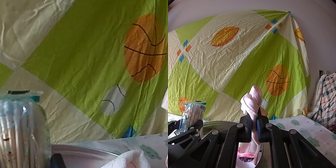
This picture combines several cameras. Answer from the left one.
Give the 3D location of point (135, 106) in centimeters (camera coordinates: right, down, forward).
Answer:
(13.0, 4.9, 44.6)

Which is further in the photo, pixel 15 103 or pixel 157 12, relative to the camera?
pixel 157 12

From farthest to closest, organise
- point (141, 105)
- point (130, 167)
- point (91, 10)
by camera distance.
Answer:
point (141, 105) > point (91, 10) > point (130, 167)

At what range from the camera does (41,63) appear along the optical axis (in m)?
0.337

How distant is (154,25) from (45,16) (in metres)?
0.264

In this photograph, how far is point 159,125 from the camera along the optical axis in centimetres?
49.5

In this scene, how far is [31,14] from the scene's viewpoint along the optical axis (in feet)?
0.979

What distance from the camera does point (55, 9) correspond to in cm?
31.2

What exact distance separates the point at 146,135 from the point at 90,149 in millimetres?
258

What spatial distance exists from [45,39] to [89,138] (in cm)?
24.0

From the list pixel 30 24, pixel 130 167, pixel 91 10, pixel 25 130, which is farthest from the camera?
pixel 91 10

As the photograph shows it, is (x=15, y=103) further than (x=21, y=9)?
No

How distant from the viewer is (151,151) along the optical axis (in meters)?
0.395

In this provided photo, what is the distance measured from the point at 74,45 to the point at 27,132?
0.903 ft

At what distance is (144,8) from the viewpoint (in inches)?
15.79

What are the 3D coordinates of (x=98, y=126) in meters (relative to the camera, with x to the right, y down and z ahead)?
(0.035, 0.095, 0.421)

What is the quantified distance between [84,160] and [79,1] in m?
0.278

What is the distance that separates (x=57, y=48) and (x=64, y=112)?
5.31 inches

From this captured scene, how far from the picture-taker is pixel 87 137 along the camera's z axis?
41.7 cm

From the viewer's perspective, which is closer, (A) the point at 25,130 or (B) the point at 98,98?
(A) the point at 25,130

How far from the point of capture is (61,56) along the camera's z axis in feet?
1.158

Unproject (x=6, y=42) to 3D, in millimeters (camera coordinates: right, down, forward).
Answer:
(-127, -74, 292)

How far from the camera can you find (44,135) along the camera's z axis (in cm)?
11.8
